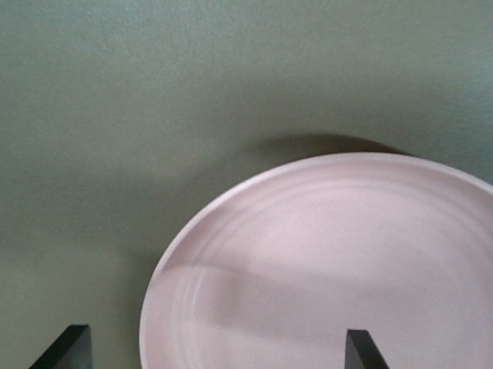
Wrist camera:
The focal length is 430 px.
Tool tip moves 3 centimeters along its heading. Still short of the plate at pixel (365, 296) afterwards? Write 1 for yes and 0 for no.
1
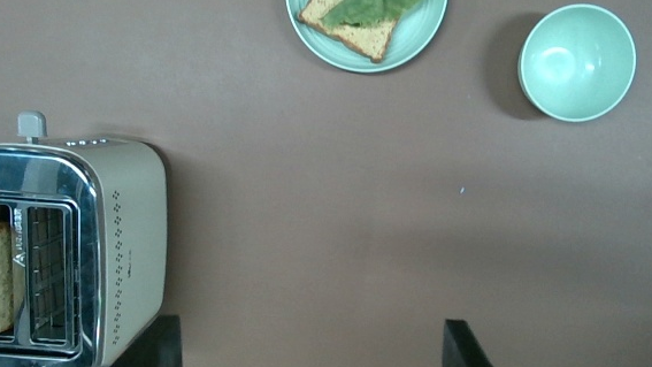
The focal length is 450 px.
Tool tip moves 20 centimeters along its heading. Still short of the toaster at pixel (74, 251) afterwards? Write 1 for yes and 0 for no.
1
